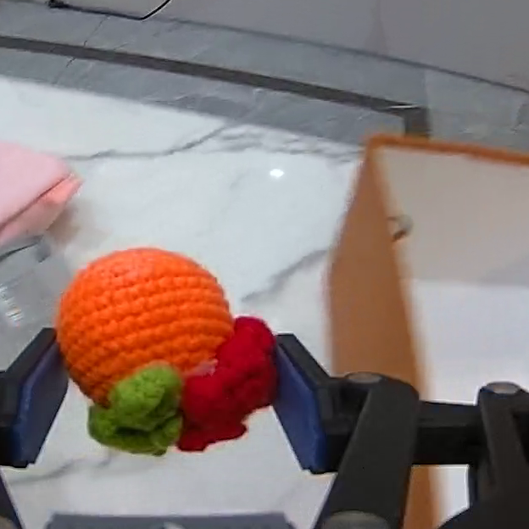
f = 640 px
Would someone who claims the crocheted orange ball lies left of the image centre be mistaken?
no
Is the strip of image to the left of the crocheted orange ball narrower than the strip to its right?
yes
